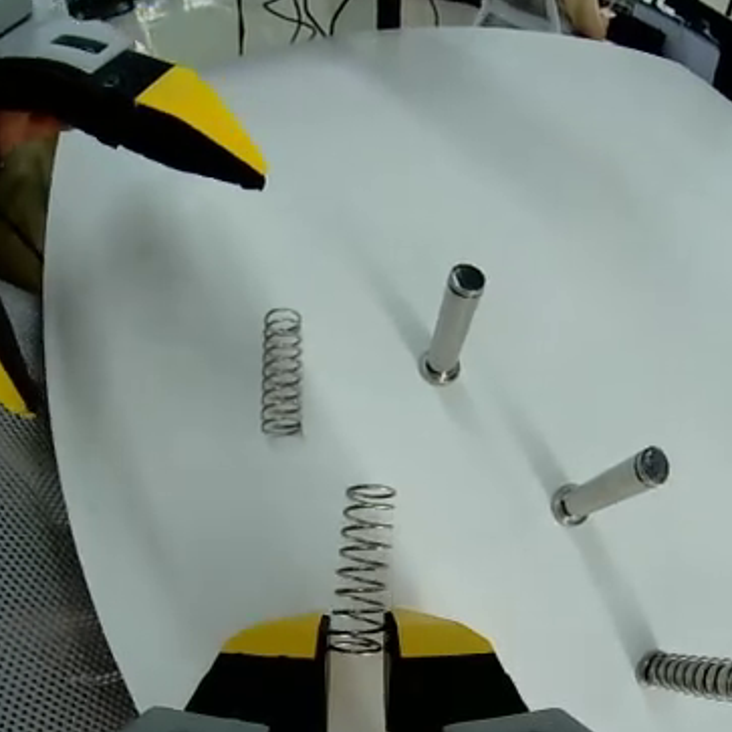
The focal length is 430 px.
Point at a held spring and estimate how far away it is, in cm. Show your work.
Pixel: (368, 555)
Edges: (339, 566), (387, 572)
Size in pixels = sqrt((387 - 339)^2 + (572 - 566)^2) = 48 px
Real size: about 1.7 cm
Distance = focal length * real size / size in pixels = 430 * 1.7 / 48 = 15.2 cm
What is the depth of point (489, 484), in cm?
15.4
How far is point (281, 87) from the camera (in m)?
0.284
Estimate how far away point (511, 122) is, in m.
0.256
